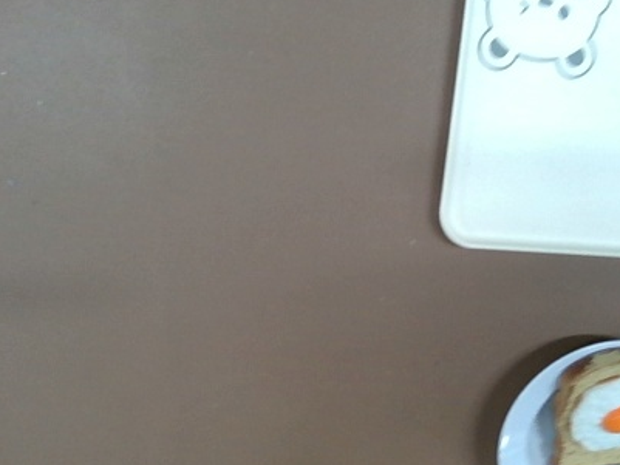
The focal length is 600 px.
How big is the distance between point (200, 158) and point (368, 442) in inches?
12.54

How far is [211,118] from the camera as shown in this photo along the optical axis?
0.52 meters

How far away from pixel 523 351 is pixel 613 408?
99 millimetres

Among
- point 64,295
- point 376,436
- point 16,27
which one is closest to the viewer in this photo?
point 16,27

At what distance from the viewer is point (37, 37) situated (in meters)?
0.51

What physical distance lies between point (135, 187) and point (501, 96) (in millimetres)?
324

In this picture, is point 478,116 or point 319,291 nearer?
point 478,116

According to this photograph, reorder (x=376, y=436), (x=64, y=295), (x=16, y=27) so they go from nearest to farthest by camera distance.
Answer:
(x=16, y=27), (x=64, y=295), (x=376, y=436)

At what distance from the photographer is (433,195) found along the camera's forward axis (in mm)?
537

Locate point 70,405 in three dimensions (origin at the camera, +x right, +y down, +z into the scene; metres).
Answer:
(-0.224, 0.163, 0.573)

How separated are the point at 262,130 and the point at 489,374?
319 millimetres

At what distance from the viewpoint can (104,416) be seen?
1.890 feet

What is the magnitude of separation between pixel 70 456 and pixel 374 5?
498mm

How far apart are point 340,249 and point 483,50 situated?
21.0 cm

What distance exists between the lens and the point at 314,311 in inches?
21.96

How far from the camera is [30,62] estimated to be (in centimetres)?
51.1

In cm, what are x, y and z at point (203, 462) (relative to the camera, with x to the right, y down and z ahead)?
(-10.6, 22.8, 58.8)

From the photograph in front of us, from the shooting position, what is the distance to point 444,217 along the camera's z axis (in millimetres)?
534

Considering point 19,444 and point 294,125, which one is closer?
point 294,125

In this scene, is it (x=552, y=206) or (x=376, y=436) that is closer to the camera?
(x=552, y=206)

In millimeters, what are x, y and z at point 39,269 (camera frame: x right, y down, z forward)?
(-234, 34, 546)

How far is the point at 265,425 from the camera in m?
0.58

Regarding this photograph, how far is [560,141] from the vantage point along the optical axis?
0.53m
